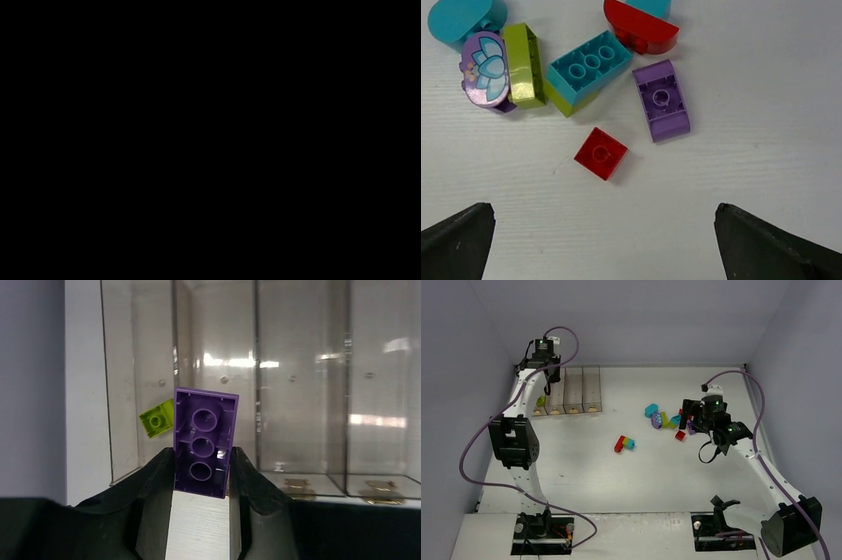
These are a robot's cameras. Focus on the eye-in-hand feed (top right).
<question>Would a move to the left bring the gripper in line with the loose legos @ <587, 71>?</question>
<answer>Yes</answer>
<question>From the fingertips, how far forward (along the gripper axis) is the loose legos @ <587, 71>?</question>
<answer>15.7 centimeters</answer>
